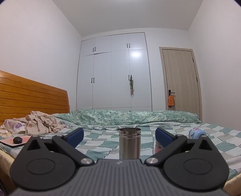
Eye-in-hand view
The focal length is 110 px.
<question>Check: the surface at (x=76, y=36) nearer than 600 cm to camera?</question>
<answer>Yes.</answer>
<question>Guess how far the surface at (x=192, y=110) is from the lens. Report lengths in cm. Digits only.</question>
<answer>220</answer>
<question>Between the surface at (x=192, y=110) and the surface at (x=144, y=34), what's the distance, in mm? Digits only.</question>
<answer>2240</answer>
